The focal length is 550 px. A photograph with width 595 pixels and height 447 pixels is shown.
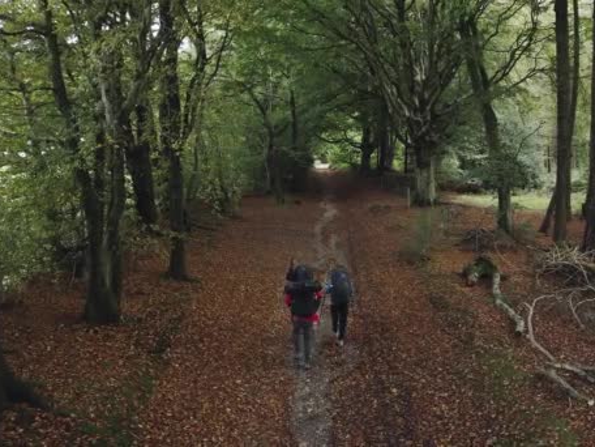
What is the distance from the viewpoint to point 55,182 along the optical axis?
10.8 m

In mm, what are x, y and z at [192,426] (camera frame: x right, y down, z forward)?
(-1550, 2997, 8148)

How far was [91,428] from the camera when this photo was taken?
7.32 m

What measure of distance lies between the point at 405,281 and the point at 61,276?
8.96 meters

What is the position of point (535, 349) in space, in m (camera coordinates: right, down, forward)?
(4.16, 2.20, 9.56)

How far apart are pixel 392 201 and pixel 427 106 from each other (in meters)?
9.62

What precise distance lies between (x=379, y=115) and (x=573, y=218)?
13013 mm

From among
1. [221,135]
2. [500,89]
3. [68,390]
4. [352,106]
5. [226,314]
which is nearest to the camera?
[68,390]

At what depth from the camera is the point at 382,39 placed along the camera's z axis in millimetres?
22281

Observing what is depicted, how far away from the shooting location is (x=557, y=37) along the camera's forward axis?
52.8 ft

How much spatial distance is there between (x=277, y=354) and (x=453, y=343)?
3.43m

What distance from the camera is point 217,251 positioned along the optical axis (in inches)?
801

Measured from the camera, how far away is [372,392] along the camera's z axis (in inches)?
363

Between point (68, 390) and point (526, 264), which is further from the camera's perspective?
point (526, 264)

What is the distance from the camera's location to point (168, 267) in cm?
1659

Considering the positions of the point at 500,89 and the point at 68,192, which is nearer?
the point at 68,192

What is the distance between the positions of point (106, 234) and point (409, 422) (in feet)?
22.4

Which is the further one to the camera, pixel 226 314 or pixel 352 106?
pixel 352 106

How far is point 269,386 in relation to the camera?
959 cm

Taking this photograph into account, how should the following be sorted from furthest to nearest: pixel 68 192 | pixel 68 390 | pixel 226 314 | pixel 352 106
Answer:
pixel 352 106
pixel 226 314
pixel 68 192
pixel 68 390

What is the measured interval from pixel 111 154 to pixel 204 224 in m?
13.9

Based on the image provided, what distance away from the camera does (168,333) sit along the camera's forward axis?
11.5 m

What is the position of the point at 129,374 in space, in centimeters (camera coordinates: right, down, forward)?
(-281, 253, 928)
